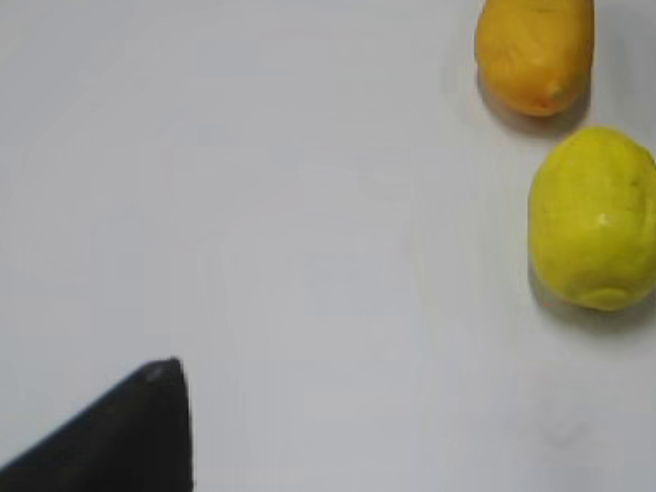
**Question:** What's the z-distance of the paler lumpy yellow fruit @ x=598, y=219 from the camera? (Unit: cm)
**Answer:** 28.2 centimeters

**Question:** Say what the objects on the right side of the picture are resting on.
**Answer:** A plain whitish surface

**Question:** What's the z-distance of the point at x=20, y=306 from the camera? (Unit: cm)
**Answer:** 38.0 centimeters

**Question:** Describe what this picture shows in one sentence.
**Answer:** A bright yellow, lemon-like object and an orange-yellow oblong object rest on a plain whitish surface, with a black gripper finger at the bottom left.

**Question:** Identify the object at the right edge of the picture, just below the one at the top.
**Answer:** It is a bright yellow, rounded object that looks like a lemon.

